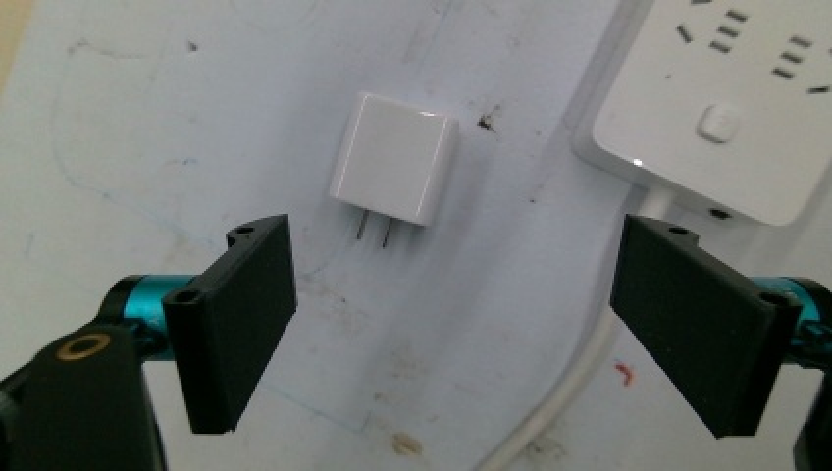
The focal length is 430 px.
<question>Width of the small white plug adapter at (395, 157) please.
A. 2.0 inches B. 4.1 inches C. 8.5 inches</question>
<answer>A. 2.0 inches</answer>
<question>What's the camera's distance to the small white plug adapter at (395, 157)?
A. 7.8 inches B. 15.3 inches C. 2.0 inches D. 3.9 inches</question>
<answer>A. 7.8 inches</answer>
